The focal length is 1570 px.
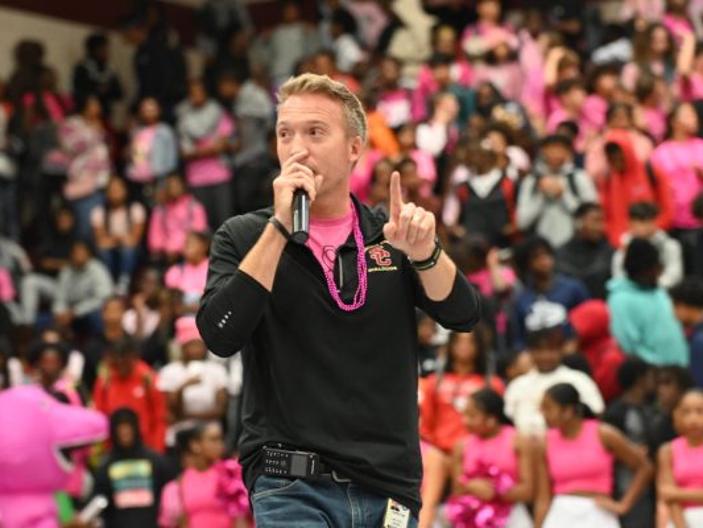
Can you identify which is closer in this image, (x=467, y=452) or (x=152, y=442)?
(x=467, y=452)

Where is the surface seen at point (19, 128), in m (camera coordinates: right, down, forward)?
(-3.58, -1.45, 16.85)

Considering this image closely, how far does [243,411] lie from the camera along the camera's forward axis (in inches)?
177

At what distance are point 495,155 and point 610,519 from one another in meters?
5.15

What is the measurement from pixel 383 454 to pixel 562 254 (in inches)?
335

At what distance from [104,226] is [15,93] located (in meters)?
2.26

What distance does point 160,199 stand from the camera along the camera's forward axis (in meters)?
15.9

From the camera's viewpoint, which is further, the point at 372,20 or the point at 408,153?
the point at 372,20

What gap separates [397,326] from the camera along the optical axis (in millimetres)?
4506

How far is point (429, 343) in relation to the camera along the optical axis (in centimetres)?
1084

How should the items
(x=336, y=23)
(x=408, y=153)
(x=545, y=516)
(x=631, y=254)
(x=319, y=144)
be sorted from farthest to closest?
1. (x=336, y=23)
2. (x=408, y=153)
3. (x=631, y=254)
4. (x=545, y=516)
5. (x=319, y=144)

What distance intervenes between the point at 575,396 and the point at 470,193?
14.9ft

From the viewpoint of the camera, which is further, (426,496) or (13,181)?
(13,181)

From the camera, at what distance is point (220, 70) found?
1794 centimetres

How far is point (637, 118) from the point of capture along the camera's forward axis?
14168mm

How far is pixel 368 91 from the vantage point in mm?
16612

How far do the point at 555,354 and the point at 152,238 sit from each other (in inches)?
263

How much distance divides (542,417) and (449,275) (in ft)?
18.9

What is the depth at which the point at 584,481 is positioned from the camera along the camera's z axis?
945cm

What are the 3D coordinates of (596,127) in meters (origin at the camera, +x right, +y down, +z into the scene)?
(2.33, -1.30, 14.96)

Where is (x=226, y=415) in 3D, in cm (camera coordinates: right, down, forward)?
(-93, 112, 1159)

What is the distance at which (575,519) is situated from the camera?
30.7 ft

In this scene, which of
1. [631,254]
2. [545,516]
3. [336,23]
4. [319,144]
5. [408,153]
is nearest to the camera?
[319,144]
